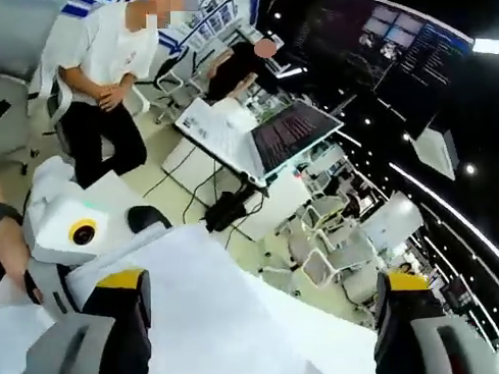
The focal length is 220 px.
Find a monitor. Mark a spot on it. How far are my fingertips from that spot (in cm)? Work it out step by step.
Where the fingertips would meet: at (281, 265), depth ~ 12.8 cm
Monitor: at (300, 126), depth ~ 59.1 cm
Ahead = object depth - fingertip depth = 59.1 - 12.8 = 46.3 cm
Right of the fingertips ~ 9.4 cm
Down from the fingertips ~ -20.0 cm
Distance = sqrt(ahead**2 + right**2 + down**2) = sqrt(46.3**2 + 9.4**2 + (-20.0)**2) = 51.3 cm
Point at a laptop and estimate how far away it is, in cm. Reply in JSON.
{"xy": [257, 152], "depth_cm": 63.5}
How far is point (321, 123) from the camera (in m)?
0.532
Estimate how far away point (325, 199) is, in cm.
296.7
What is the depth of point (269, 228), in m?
2.120
